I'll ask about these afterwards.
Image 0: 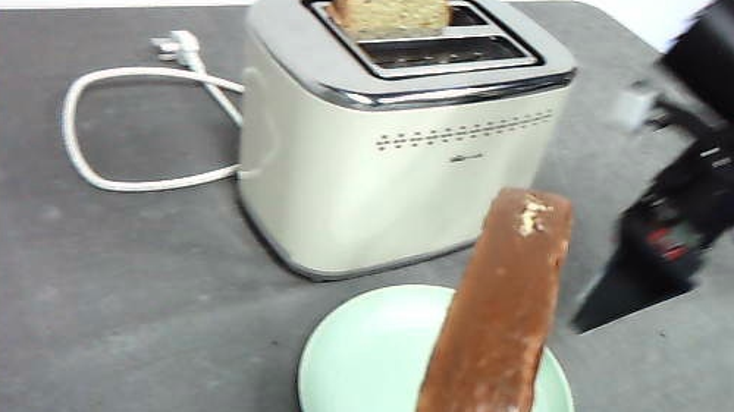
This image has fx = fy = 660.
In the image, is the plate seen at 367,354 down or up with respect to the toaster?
down

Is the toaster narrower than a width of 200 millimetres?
no

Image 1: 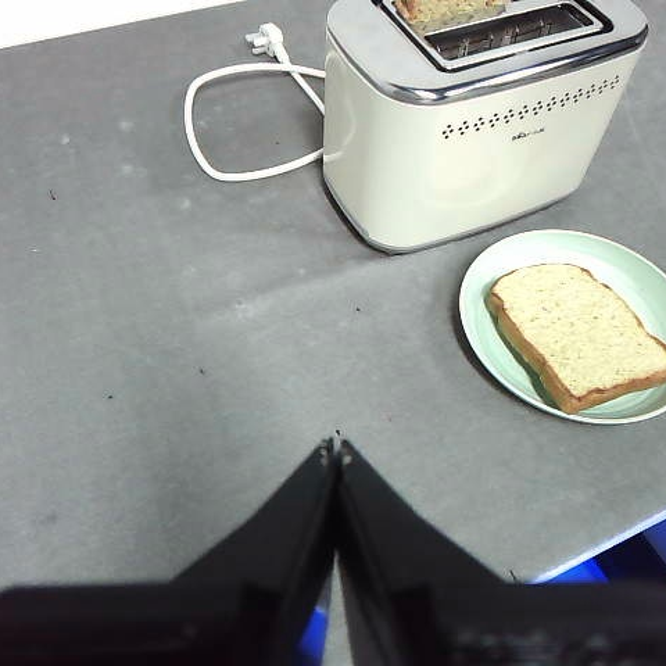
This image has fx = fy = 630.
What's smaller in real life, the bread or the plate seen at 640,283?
bread

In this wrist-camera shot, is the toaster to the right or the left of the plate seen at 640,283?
left

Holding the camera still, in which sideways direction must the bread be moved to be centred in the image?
left

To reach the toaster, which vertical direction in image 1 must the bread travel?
up

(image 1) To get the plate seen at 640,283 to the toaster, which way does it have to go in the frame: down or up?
up

